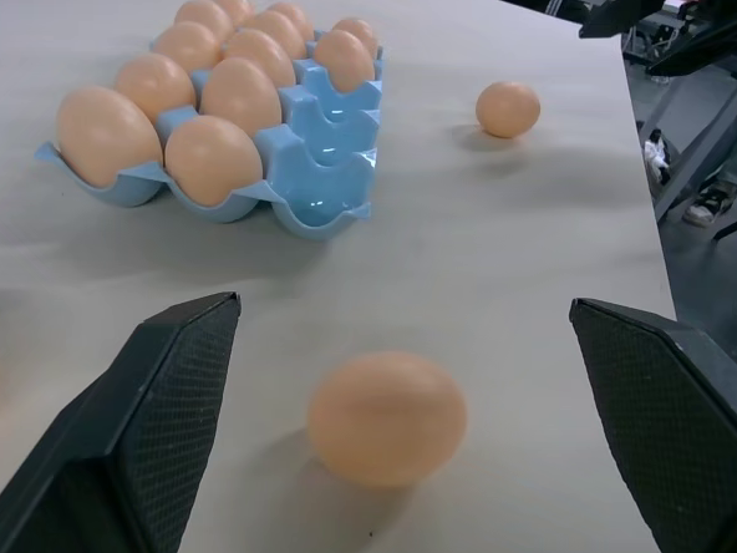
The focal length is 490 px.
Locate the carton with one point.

(300, 174)

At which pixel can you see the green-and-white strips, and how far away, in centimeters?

Not in frame.

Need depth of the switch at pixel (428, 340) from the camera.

Not in frame.

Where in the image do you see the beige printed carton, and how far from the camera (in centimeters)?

Not in the image.

